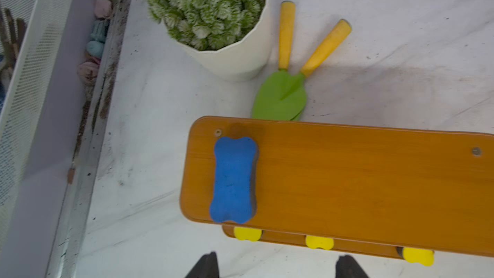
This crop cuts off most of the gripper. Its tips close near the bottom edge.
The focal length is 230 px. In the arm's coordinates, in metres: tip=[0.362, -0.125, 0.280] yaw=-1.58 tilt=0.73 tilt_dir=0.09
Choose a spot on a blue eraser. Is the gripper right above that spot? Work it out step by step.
Blue eraser: at (233, 203)
Spot straight below the gripper: (291, 231)
Gap right in the picture ~ -0.048 m
Gap up in the picture ~ 0.024 m
Picture right, in the arm's axes = (cos(yaw), sin(yaw)) = (cos(-1.58), sin(-1.58)) = (-0.009, -1.000)
Picture up, in the arm's axes = (-sin(yaw), cos(yaw)) = (1.000, -0.009)
Move = gap right * picture right + gap up * picture up = -0.048 * (-0.009, -1.000) + 0.024 * (1.000, -0.009) = (0.024, 0.048) m
Target = tip + move = (0.362, -0.125) + (0.024, 0.048) = (0.386, -0.077) m
Distance to move = sqrt(0.024**2 + 0.048**2) = 0.054 m
Lined up (within 0.02 m)? 0.054 >= 0.02, so no
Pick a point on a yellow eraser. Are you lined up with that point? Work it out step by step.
Yellow eraser: at (254, 236)
Spot straight below the gripper: (291, 231)
Gap right in the picture ~ -0.056 m
Gap up in the picture ~ -0.019 m
Picture right, in the arm's axes = (cos(yaw), sin(yaw)) = (cos(-1.58), sin(-1.58)) = (-0.009, -1.000)
Picture up, in the arm's axes = (-sin(yaw), cos(yaw)) = (1.000, -0.009)
Move = gap right * picture right + gap up * picture up = -0.056 * (-0.009, -1.000) + (-0.019) * (1.000, -0.009) = (-0.018, 0.056) m
Target = tip + move = (0.362, -0.125) + (-0.018, 0.056) = (0.344, -0.069) m
Distance to move = sqrt((-0.018)**2 + 0.056**2) = 0.059 m
Lined up (within 0.02 m)? 0.059 >= 0.02, so no
